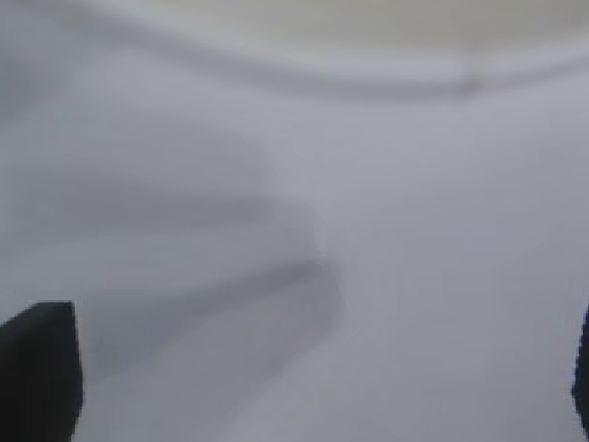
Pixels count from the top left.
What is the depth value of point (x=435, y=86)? 194 mm
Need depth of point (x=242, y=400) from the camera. 219 mm
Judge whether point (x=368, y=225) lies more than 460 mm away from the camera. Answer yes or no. No
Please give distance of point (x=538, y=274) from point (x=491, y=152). 41 mm
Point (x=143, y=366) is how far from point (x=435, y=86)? 115 mm
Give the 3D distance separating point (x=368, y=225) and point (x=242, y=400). 65 mm
